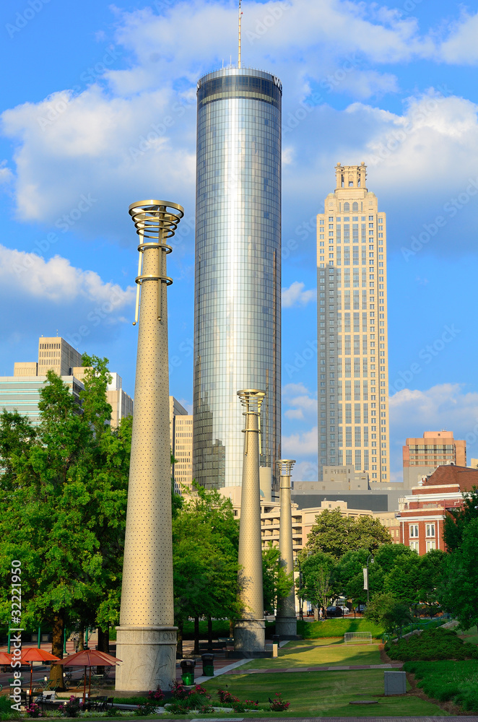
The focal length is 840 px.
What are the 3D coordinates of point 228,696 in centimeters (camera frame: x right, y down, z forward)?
(-36, 1151, 2897)

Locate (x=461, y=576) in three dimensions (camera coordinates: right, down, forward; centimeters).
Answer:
(1162, 1128, 4416)

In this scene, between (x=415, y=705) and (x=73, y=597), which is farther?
(x=73, y=597)

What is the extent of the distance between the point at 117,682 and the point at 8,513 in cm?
1044

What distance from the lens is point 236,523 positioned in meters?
76.1

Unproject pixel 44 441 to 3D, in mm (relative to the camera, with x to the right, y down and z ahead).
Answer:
(-9007, 3726, 39062)

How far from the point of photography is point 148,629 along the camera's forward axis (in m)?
30.9

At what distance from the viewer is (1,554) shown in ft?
119

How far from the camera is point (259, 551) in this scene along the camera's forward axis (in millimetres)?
61875

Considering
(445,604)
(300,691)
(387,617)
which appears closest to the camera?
(300,691)

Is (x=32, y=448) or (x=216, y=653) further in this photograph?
(x=216, y=653)

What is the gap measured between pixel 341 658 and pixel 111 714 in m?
32.1

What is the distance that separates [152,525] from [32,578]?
28.8ft

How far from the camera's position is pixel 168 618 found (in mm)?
31797

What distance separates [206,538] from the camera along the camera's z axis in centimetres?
6256

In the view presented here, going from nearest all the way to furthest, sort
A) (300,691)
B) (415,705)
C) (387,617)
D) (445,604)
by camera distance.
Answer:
(415,705), (300,691), (445,604), (387,617)

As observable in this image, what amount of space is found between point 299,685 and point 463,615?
1196 cm

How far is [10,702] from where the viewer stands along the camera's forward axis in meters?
28.0

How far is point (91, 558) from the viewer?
120ft

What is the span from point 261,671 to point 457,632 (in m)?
29.8

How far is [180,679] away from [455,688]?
16.8 metres

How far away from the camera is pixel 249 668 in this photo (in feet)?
161

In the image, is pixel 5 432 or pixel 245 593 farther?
pixel 245 593
